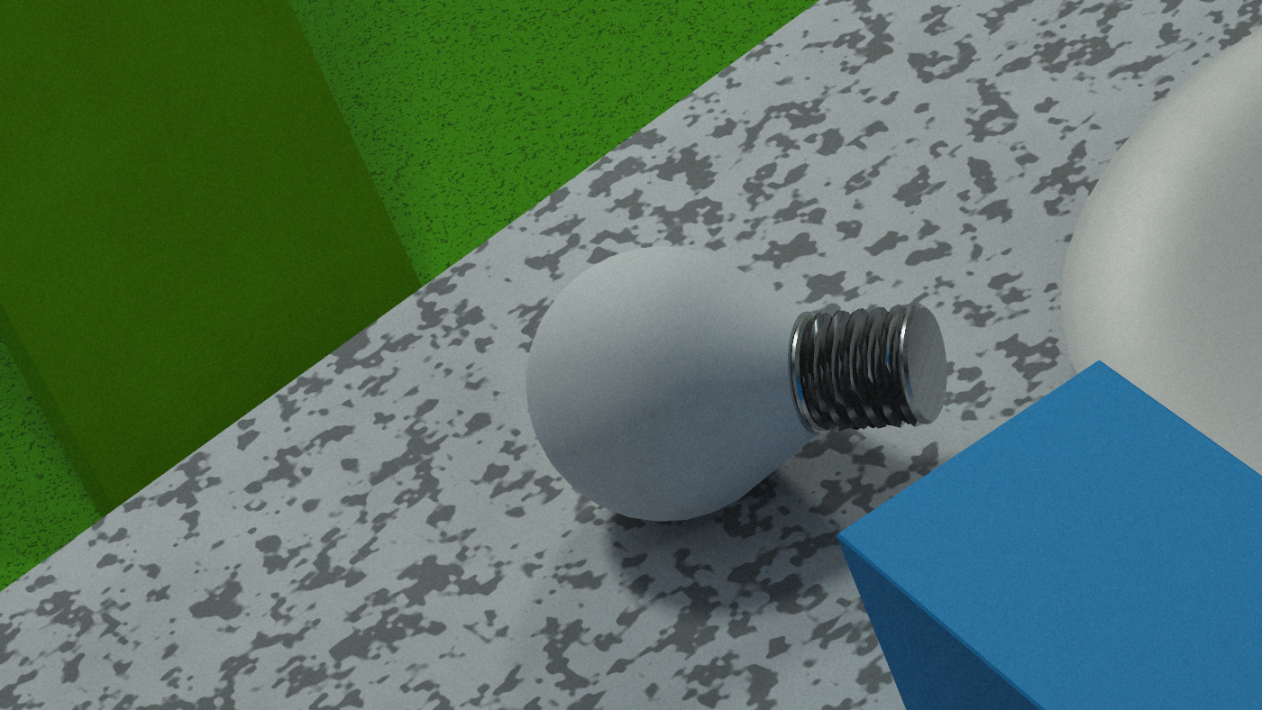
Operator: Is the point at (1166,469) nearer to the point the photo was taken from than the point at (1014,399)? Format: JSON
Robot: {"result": true}
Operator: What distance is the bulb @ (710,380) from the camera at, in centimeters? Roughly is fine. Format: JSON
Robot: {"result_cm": 79}
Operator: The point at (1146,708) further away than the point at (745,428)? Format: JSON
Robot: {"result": false}
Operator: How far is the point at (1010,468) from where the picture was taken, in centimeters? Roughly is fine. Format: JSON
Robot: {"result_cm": 71}
